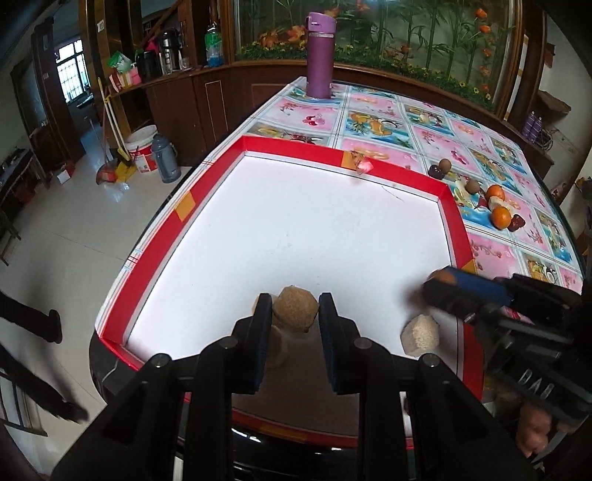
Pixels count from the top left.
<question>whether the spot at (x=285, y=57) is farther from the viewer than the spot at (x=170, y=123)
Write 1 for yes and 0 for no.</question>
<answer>0</answer>
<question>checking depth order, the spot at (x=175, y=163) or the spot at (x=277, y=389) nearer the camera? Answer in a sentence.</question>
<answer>Of the two, the spot at (x=175, y=163) and the spot at (x=277, y=389), the one nearest the camera is the spot at (x=277, y=389).</answer>
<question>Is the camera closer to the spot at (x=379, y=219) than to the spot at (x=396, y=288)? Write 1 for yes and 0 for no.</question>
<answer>0</answer>
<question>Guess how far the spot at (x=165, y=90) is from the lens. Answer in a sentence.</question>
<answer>The range from the camera to the spot at (x=165, y=90) is 103.3 cm.</answer>
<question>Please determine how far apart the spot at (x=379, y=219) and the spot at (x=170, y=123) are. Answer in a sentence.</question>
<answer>As the crow flies, the spot at (x=379, y=219) to the spot at (x=170, y=123) is 160.9 cm.</answer>
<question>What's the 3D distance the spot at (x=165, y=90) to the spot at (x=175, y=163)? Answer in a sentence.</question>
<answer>The actual distance between the spot at (x=165, y=90) and the spot at (x=175, y=163) is close to 54.1 cm.</answer>
